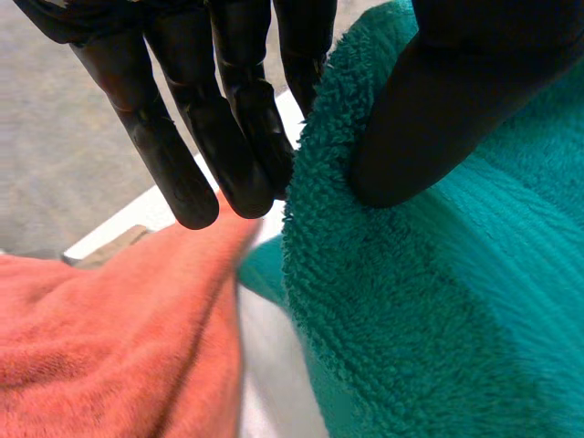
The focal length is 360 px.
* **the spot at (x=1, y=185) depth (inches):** 23
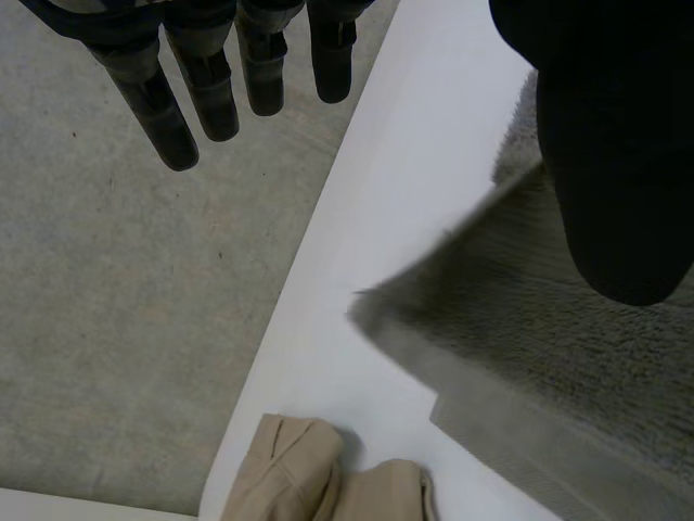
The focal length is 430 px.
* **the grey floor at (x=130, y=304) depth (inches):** 22
